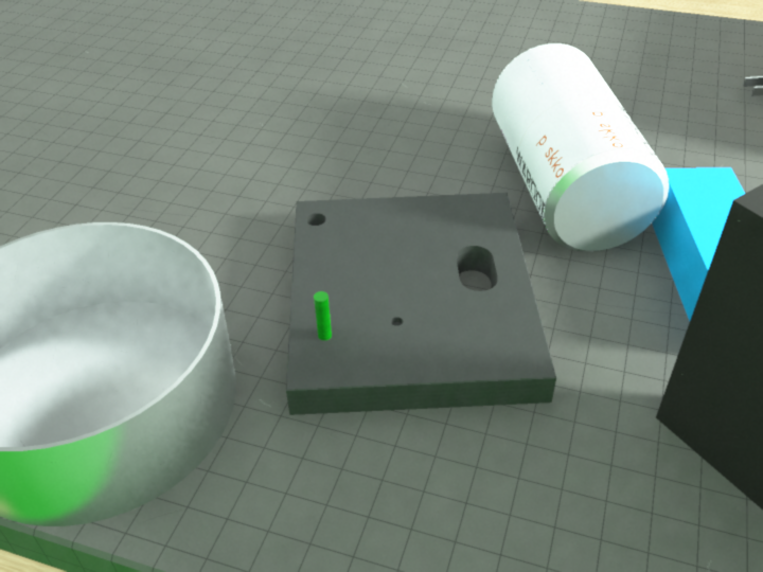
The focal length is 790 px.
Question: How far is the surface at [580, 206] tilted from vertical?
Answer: 0 deg

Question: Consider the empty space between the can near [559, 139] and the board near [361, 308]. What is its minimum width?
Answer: 1.1 cm

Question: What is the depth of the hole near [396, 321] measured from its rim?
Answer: 0.4 cm

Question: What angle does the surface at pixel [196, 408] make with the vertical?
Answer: 1 deg

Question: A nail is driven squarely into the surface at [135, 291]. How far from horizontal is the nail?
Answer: 2 deg

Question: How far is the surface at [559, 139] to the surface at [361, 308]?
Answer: 13.7 cm

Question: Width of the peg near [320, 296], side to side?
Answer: 0.6 cm

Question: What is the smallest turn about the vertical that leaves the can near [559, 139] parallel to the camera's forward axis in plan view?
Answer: 7 deg

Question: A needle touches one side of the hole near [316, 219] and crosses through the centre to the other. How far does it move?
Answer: 1.1 cm

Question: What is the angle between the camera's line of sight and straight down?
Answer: 47 deg

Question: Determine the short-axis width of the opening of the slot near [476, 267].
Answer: 1.9 cm

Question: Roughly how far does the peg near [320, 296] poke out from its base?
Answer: 2.5 cm

